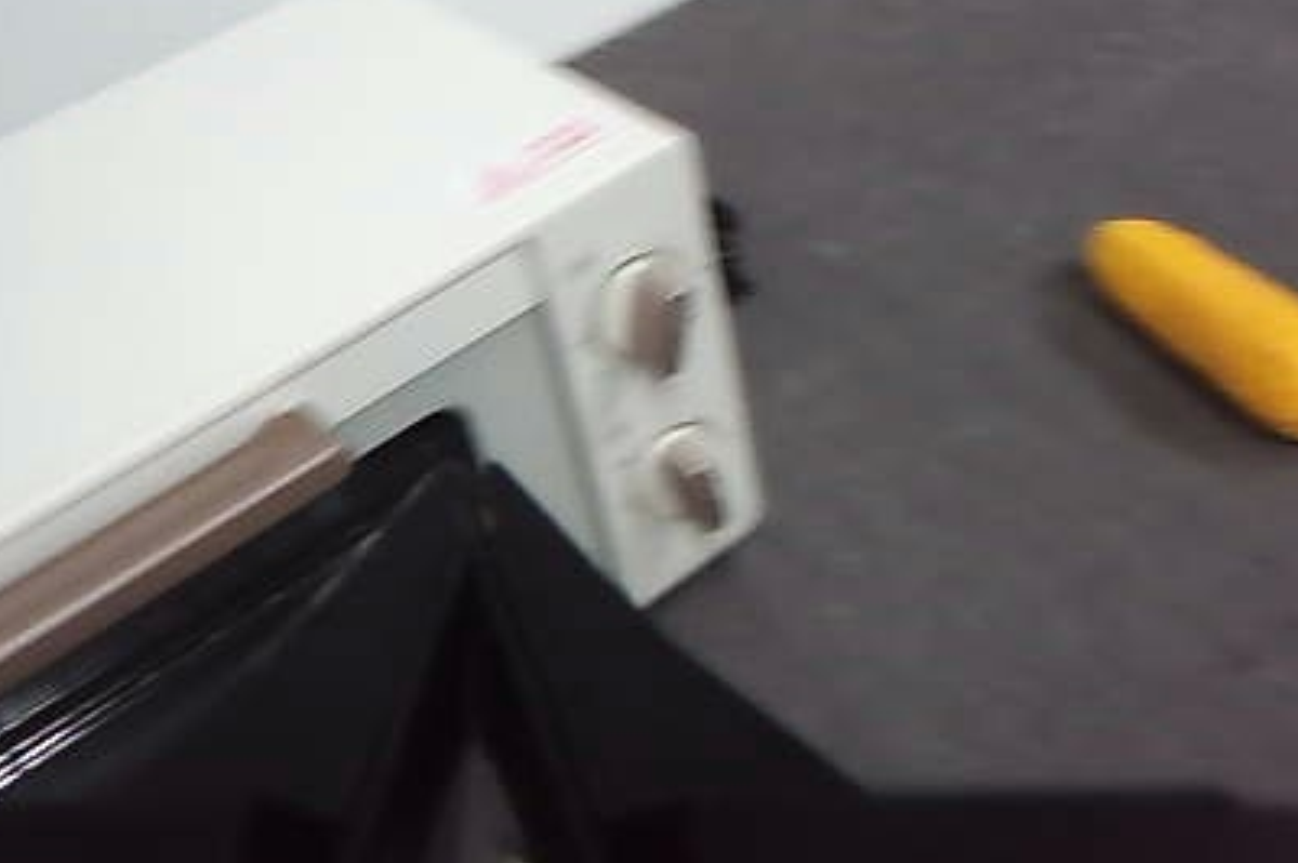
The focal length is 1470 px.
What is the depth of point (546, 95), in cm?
48.9
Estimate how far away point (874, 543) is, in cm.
56.3
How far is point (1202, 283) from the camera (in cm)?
58.1
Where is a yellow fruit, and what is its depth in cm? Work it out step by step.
Location: (1263, 342)
Endpoints: (1199, 367), (1263, 278)
Span in the image = √((1263 - 1199)² + (367 - 278)²) = 110 px
Physical span ≈ 4.3 cm
Depth = focal length · physical span / span in the image = 1470 · 4.3 / 110 = 57.5 cm
